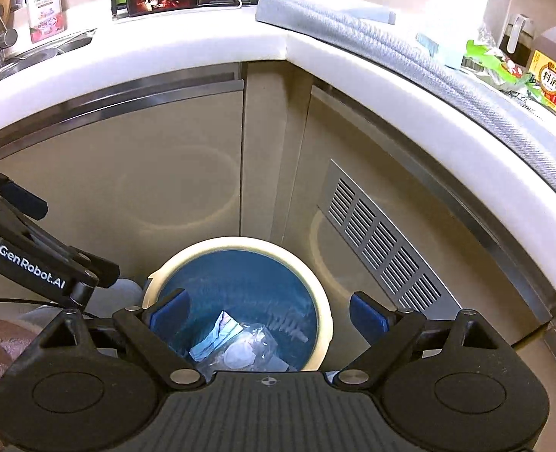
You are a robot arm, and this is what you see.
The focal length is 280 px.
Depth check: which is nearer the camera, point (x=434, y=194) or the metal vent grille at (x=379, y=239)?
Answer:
point (x=434, y=194)
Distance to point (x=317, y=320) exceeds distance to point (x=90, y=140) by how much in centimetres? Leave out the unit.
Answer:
15.2
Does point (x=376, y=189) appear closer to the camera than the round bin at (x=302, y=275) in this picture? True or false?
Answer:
true
